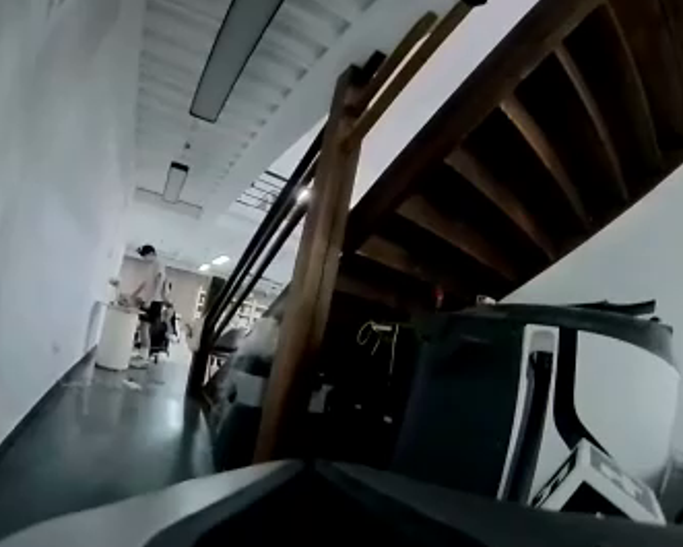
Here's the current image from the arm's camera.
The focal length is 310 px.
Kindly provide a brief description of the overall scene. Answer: The photo shows a tilted view of an indoor space with pale walls, a dark glossy floor and rectangular light fixtures on the ceiling. Wooden structural elements rise through the centre and upper right, with a bulky dark and white object beneath them. In the background on the left, a person stands beside a white cylindrical object.
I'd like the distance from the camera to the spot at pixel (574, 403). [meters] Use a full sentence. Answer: The spot at pixel (574, 403) is at a depth of 0.53 meters.
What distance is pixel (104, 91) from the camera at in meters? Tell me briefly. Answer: Pixel (104, 91) appears at a camera distance of 1.33 meters.
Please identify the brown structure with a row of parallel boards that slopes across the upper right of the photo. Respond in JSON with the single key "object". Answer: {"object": "staircase seen from below"}
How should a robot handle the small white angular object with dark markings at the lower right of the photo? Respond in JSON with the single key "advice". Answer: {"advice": "Approach slowly, check whether the object is attached to anything, and, if it is free, grip it gently on two opposing sides while avoiding contact with the larger object behind it."}
